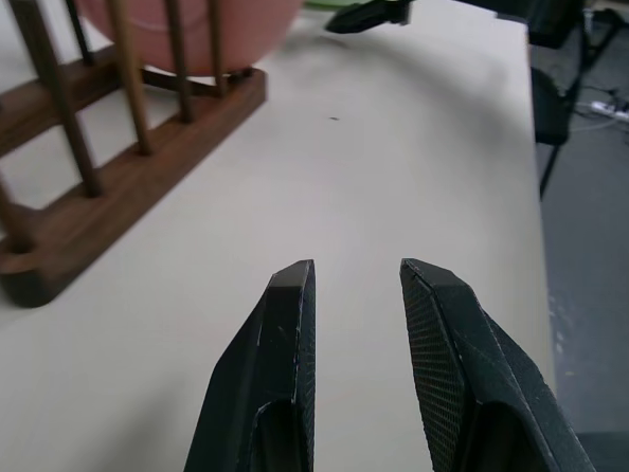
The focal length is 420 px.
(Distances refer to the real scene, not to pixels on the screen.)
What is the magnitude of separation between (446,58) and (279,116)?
21.5 centimetres

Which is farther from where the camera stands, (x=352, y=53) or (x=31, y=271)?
(x=352, y=53)

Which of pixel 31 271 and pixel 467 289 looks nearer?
pixel 467 289

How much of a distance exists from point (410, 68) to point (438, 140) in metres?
0.13

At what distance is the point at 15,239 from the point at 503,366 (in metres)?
0.16

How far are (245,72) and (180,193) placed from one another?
113 mm

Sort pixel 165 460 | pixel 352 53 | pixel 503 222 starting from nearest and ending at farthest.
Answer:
1. pixel 165 460
2. pixel 503 222
3. pixel 352 53

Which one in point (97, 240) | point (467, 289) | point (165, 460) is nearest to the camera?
point (467, 289)

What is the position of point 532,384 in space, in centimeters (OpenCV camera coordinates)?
(3.3, 2.2, 6.2)

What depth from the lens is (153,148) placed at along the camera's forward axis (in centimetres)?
20.7

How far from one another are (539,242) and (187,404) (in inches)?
7.48

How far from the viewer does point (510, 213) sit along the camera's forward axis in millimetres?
237

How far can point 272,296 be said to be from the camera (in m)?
0.08

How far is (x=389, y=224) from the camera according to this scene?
21.7cm

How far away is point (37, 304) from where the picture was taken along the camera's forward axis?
159 mm

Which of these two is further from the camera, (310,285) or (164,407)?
(164,407)

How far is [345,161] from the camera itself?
0.26m

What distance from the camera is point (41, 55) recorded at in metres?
0.14

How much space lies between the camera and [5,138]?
0.742 ft

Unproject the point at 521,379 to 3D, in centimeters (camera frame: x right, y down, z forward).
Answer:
(3.1, 2.2, 6.2)

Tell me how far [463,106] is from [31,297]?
31.5 cm

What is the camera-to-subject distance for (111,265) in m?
0.18

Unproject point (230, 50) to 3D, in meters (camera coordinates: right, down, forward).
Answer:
(-0.051, -0.112, 0.251)
